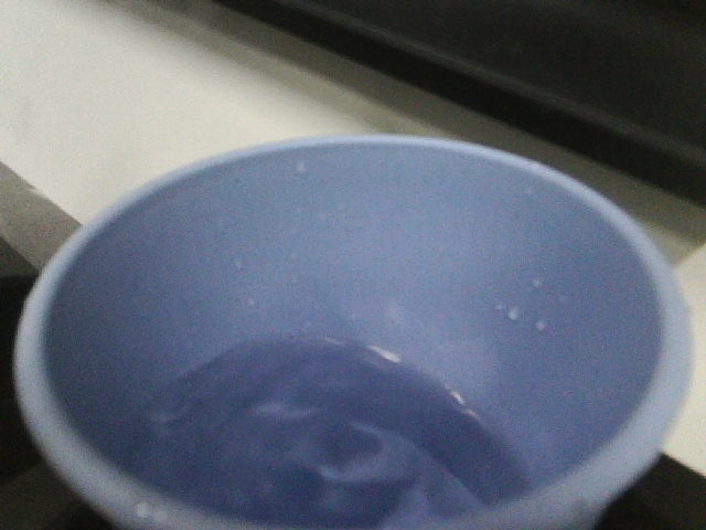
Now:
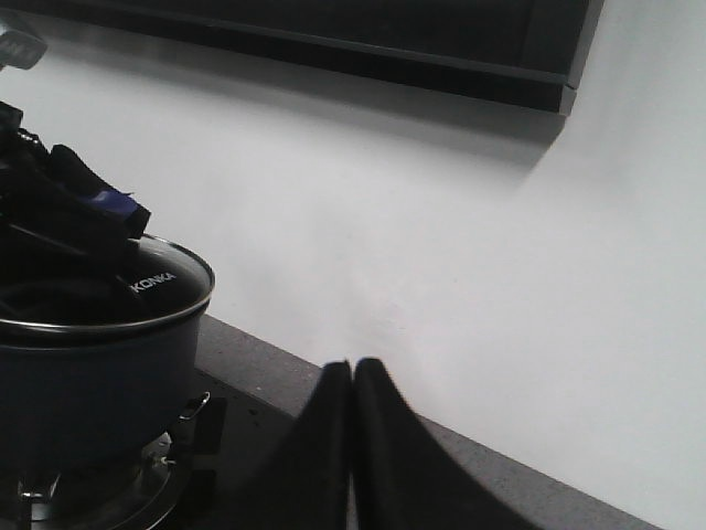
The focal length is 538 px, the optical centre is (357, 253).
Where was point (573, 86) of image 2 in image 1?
out of view
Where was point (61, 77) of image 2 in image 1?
[89, 25]
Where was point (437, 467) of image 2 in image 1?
on the gripper
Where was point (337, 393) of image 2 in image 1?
on the gripper
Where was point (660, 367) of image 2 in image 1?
out of view
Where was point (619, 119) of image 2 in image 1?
out of view
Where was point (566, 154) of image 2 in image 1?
out of view
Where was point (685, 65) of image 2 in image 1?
out of view
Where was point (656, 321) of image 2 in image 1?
out of view
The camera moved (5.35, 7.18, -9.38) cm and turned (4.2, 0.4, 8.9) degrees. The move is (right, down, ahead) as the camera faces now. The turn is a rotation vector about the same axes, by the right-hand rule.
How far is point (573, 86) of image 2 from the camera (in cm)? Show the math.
Match in image 1: out of view, so can't triangulate
Depth ≈ 38.9 cm
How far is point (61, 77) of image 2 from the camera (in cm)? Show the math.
Match in image 1: (89, 25)
Lens distortion: small
Corrected for the turn = (89, 25) rotated by (-4.2, -0.4, -8.9) degrees = (63, 112)
Parallax in y = 112 − 77 = 35 px
Pixels from centre = 112 − 253 = -141 px
Depth = (focal length × move down − pixels from centre × move ahead) / parallax = (538 × 7.18 − (-141) × (-9.38)) / 35 = (3862.84 − 1322.58) / 35 = 2540.26 / 35 = 72.6 cm
